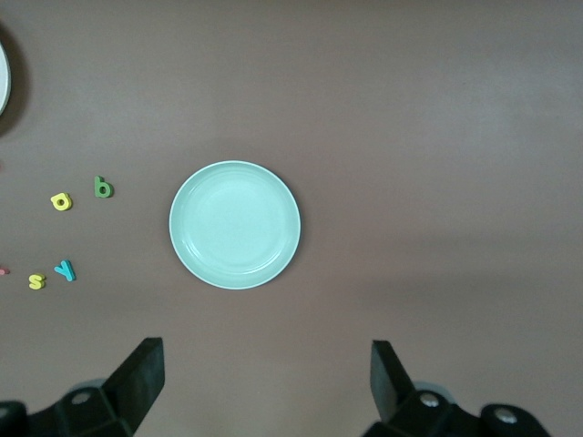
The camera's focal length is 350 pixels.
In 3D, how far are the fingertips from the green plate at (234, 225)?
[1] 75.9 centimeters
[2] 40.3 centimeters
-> 2
